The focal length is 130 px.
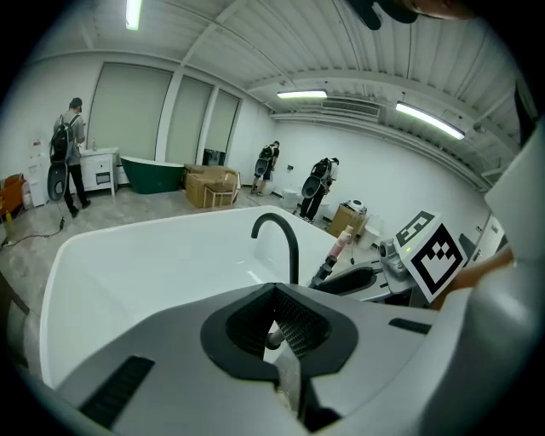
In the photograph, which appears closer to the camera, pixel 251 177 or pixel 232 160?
pixel 232 160

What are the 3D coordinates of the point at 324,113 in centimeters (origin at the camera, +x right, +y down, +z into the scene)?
(129.8, -257.8, 253.1)

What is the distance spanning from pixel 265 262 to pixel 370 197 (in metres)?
3.04

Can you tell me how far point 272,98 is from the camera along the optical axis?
2877 millimetres

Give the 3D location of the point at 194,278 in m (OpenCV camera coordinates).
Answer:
(-0.542, 0.422, 0.767)

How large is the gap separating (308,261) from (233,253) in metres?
0.64

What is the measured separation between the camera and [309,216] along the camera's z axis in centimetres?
273.9

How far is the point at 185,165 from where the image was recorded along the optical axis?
232.3cm

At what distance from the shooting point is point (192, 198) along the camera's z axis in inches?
78.84

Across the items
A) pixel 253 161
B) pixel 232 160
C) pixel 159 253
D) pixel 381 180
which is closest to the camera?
pixel 159 253

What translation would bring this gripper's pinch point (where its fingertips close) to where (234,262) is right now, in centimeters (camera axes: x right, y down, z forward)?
(-32.7, 32.8, 91.7)

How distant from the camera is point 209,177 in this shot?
2.13 m

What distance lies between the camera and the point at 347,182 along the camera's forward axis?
295.6cm

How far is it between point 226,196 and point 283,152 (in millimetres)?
2635

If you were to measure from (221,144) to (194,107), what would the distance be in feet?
3.97

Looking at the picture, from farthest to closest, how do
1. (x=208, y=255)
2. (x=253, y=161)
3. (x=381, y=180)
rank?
(x=253, y=161), (x=381, y=180), (x=208, y=255)

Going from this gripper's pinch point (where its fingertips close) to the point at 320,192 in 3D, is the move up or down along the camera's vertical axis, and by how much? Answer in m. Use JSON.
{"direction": "up", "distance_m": 0.566}

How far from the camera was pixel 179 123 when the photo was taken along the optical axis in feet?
6.99

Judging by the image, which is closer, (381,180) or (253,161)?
(381,180)

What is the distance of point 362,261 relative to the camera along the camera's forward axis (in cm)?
196.7

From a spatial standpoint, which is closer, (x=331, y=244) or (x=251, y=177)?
(x=331, y=244)

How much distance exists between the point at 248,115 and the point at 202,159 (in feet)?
6.17

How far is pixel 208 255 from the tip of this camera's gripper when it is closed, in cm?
87.8

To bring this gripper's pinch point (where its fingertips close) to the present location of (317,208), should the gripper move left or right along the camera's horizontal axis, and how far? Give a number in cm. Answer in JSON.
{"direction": "right", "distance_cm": 93.9}

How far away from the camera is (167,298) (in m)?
0.59

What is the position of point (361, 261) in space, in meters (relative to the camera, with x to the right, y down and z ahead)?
(1.590, 0.776, 1.959)

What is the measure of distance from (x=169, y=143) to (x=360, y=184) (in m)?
4.62
